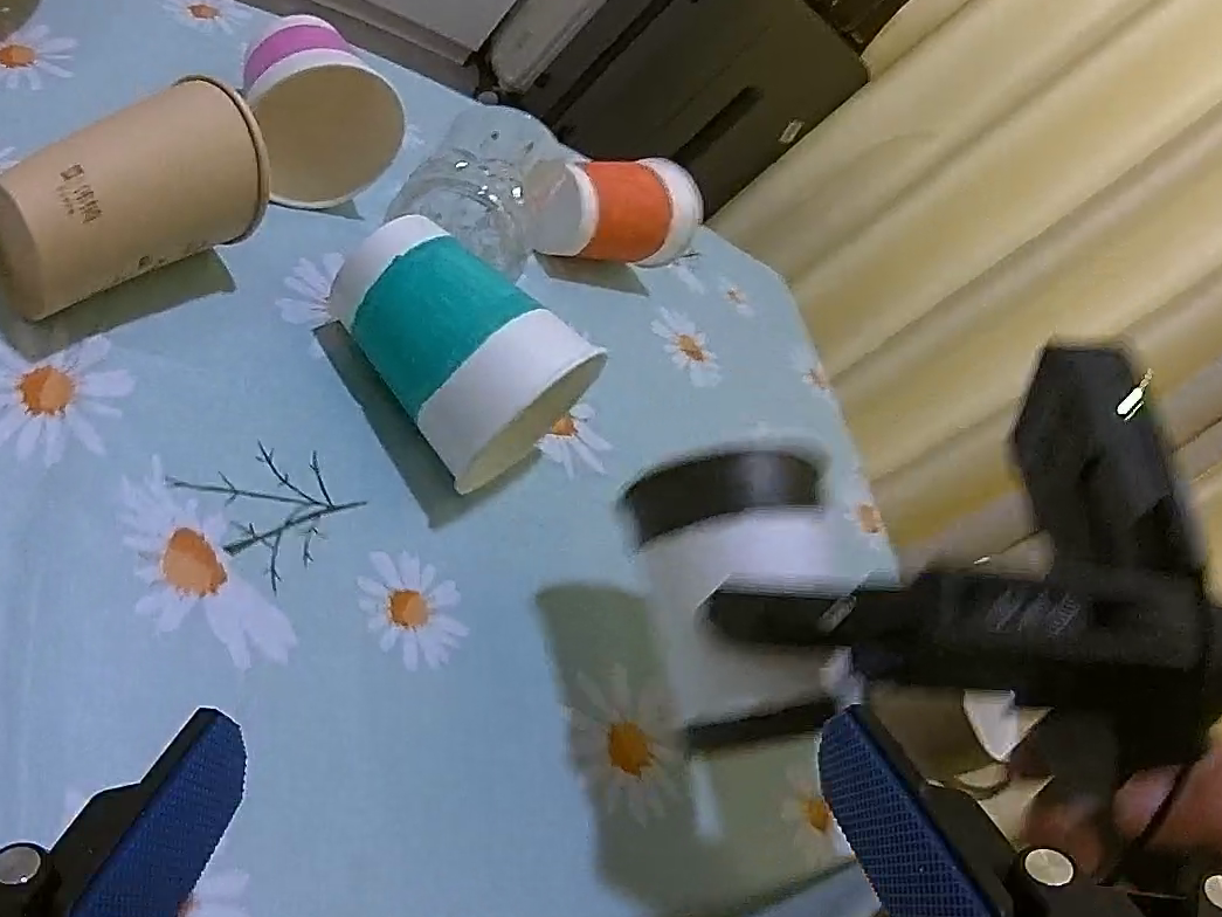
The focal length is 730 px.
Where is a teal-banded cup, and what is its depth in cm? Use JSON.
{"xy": [477, 363], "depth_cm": 23.4}
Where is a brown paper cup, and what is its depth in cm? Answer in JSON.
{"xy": [166, 178], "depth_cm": 18.9}
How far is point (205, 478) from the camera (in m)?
0.214
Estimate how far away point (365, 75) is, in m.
0.251
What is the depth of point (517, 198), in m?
0.295
